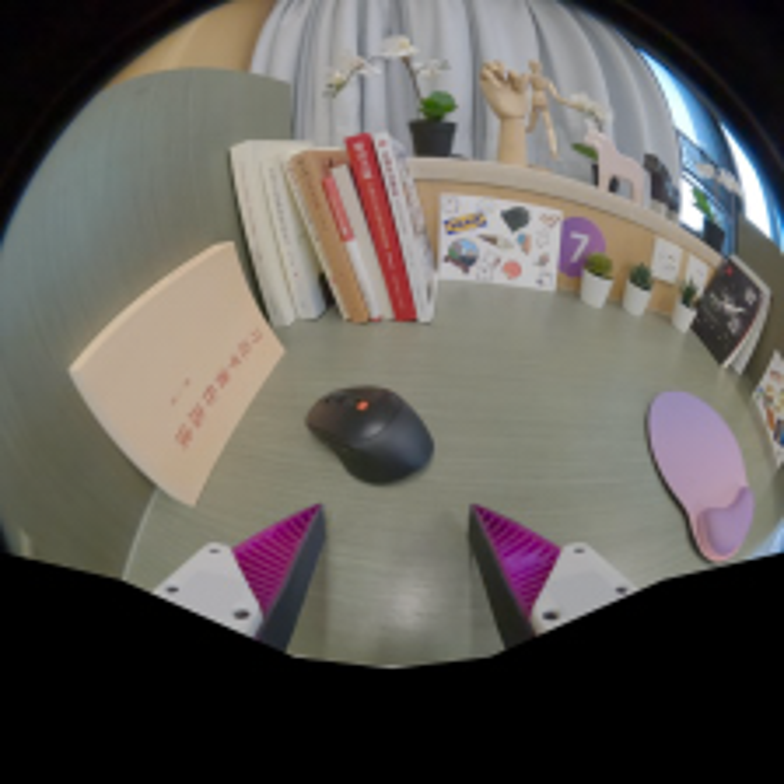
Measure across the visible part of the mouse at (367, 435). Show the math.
Physical size ≈ 6.2 cm
Endpoints: (342, 459), (404, 403)
Size in the image = √((404 - 342)² + (459 - 403)²) = 84 px
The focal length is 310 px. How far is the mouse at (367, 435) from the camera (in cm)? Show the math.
Distance from the camera = focal length · physical size / size in the image = 310 · 6.2 / 84 = 22.9 cm
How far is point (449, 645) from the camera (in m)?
0.131
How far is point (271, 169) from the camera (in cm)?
26.5
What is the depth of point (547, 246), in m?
0.427
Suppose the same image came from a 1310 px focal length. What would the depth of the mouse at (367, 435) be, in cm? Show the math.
Distance from the camera = focal length · physical size / size in the image = 1310 · 6.2 / 84 = 96.7 cm
